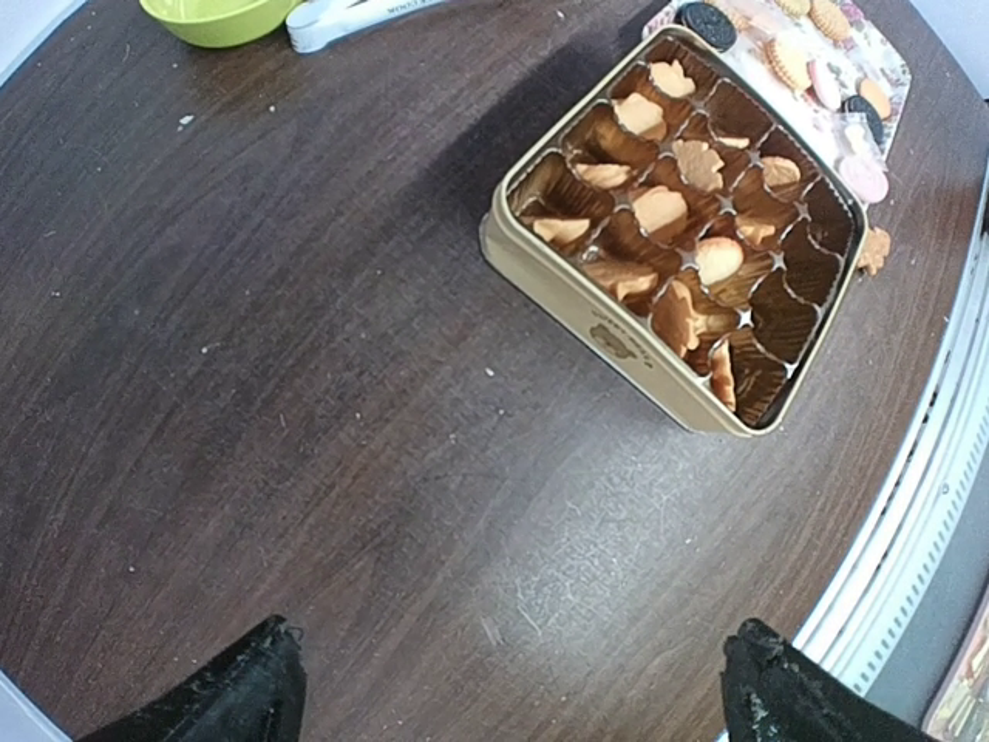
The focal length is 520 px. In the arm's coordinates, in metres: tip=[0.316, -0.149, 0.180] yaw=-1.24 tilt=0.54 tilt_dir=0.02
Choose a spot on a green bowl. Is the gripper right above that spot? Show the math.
Green bowl: at (214, 23)
Where the gripper would land: (452, 517)
Offset right in the picture ≈ -0.143 m
Offset up in the picture ≈ 0.253 m
Picture right, in the arm's axes = (cos(yaw), sin(yaw)) = (cos(-1.24), sin(-1.24)) = (0.325, -0.946)
Picture up, in the arm's axes = (-sin(yaw), cos(yaw)) = (0.946, 0.325)
Move = offset right × picture right + offset up × picture up = -0.143 × (0.325, -0.946) + 0.253 × (0.946, 0.325) = (0.193, 0.218) m
Goal = tip + move = (0.316, -0.149) + (0.193, 0.218) = (0.509, 0.069) m
Length of the move = √(0.193² + 0.218²) = 0.291 m
Lined up (within 0.02 m)? 0.291 ≥ 0.02, so no
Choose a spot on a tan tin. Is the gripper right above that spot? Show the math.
Tan tin: at (774, 308)
Where the gripper would land: (452, 517)
Offset right in the picture ≈ 0.177 m
Offset up in the picture ≈ 0.114 m
Picture right, in the arm's axes = (cos(yaw), sin(yaw)) = (cos(-1.24), sin(-1.24)) = (0.325, -0.946)
Picture up, in the arm's axes = (-sin(yaw), cos(yaw)) = (0.946, 0.325)
Move = offset right × picture right + offset up × picture up = 0.177 × (0.325, -0.946) + 0.114 × (0.946, 0.325) = (0.165, -0.130) m
Goal = tip + move = (0.316, -0.149) + (0.165, -0.130) = (0.481, -0.279) m
Length of the move = √(0.165² + (-0.130)²) = 0.210 m
Lined up (within 0.02 m)? 0.210 ≥ 0.02, so no
